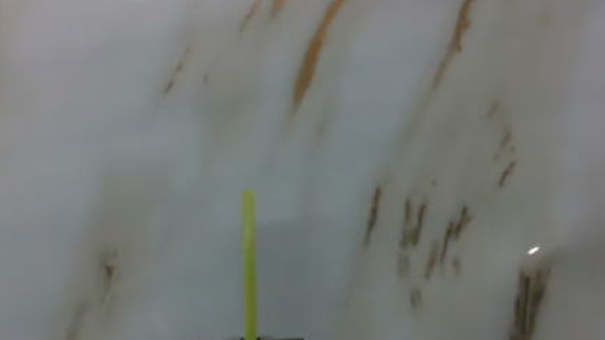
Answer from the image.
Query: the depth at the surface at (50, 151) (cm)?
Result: Roughly 29.0 centimetres.
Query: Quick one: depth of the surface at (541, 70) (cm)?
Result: Roughly 30.7 centimetres.
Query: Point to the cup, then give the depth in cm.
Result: No cup in view.
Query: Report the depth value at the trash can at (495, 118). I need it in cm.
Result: No trash can in view.
